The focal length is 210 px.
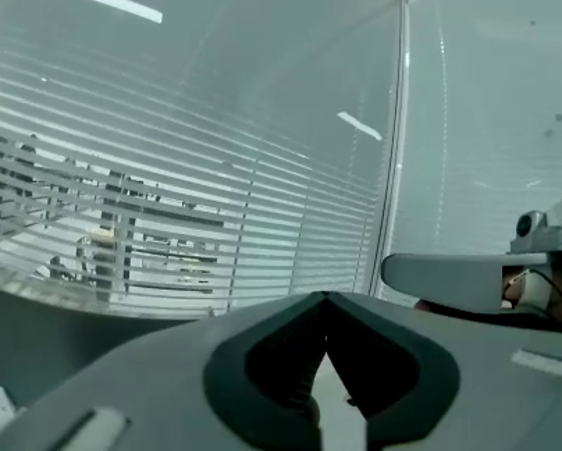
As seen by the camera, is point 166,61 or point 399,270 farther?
point 166,61

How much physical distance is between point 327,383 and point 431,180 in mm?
672

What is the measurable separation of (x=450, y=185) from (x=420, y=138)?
0.20m

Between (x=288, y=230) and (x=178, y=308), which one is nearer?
(x=178, y=308)

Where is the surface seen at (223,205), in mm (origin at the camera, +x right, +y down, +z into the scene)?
(-108, -36, 395)

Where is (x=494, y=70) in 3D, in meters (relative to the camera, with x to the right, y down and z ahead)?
(0.618, -0.447, 0.312)

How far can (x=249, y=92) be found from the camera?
372 millimetres

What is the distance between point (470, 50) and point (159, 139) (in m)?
0.92

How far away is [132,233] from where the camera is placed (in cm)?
32.7

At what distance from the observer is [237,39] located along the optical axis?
1.084ft

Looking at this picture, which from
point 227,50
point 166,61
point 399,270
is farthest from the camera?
point 227,50

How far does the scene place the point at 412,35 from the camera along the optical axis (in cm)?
55.0

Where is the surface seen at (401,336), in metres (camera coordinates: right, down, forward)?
(0.039, 0.040, 0.062)

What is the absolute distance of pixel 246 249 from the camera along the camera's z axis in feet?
1.42

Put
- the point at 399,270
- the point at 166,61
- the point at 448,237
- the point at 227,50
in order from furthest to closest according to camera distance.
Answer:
the point at 448,237 → the point at 227,50 → the point at 166,61 → the point at 399,270

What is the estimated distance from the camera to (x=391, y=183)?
0.62 metres

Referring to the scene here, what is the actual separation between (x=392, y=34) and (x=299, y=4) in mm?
484

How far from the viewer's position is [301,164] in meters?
0.46

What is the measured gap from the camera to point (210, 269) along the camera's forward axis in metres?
0.40

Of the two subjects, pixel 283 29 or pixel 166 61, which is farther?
pixel 283 29

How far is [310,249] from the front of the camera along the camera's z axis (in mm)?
516

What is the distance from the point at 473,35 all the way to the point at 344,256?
894 millimetres

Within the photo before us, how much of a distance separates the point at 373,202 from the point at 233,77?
1.693 feet
